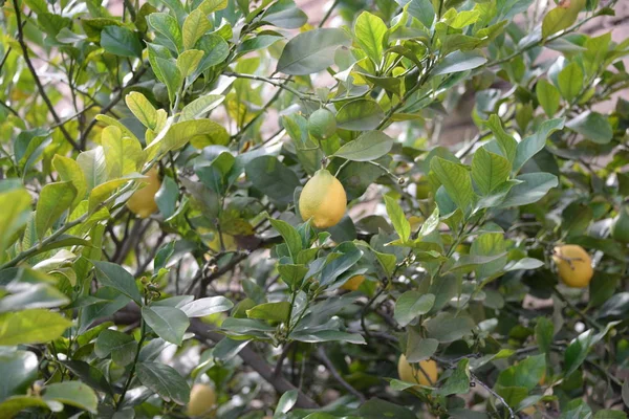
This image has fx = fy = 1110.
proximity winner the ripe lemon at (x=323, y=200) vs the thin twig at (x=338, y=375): ripe lemon
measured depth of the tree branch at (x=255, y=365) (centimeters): 161
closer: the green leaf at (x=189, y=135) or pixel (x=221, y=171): green leaf at (x=189, y=135)
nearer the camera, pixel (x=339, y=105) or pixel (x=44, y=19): pixel (x=339, y=105)
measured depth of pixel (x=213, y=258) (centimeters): 156
